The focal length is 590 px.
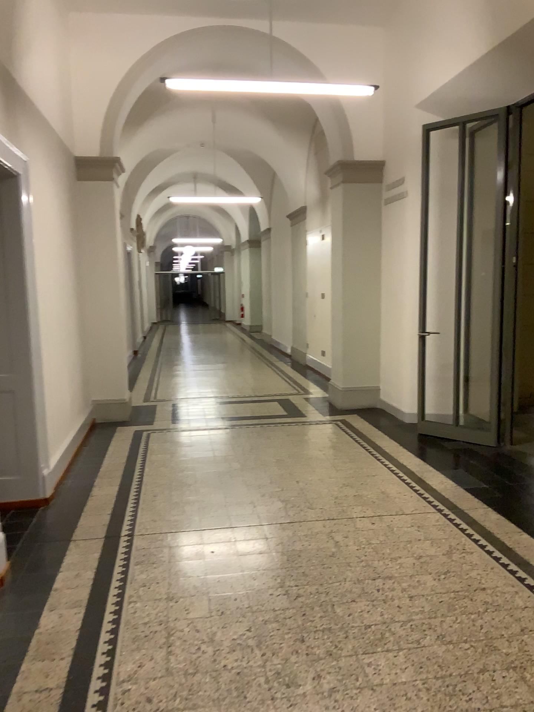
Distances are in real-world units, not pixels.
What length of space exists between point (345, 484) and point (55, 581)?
2.28m

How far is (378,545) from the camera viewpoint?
3510mm

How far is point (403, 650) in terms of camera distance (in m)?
2.52

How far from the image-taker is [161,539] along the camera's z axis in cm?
364

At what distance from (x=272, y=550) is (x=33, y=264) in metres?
2.61

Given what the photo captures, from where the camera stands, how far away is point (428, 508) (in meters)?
4.04

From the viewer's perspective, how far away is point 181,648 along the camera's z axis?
256cm

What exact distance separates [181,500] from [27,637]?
1.72m

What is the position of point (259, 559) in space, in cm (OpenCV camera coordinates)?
(-4, 121, 336)

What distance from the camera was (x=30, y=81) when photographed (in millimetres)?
4355

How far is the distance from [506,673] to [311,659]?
2.57ft

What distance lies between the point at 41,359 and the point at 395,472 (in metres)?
3.06

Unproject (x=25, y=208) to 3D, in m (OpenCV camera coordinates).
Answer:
(-1.66, -0.96, 4.05)

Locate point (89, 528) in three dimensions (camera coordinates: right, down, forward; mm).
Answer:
(-1137, 1159, 3781)

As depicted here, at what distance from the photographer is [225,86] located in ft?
13.6

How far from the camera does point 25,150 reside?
13.2 ft

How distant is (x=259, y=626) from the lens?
271 cm
